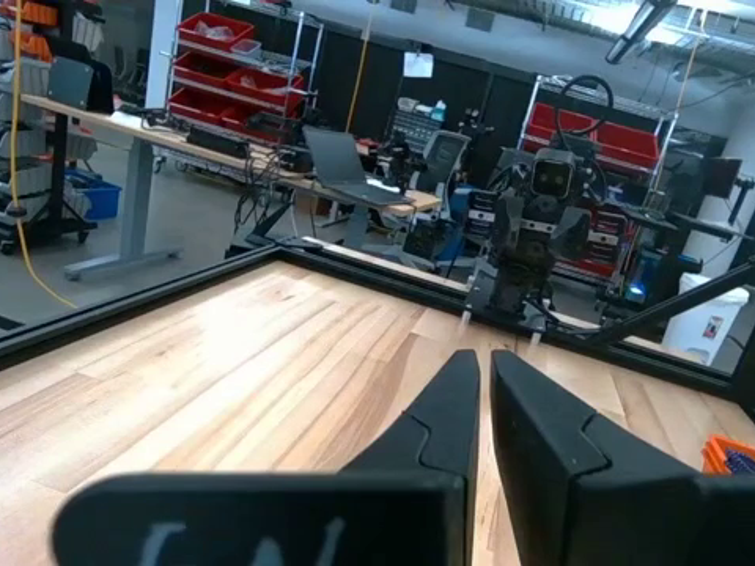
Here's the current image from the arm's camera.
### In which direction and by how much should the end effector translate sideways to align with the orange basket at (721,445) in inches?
right: 8.8 inches

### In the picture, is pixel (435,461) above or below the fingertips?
below

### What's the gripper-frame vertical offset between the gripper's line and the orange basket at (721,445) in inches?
down: 8.4 inches

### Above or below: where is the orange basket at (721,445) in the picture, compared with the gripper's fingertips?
below

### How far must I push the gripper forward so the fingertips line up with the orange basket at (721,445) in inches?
10.1 inches

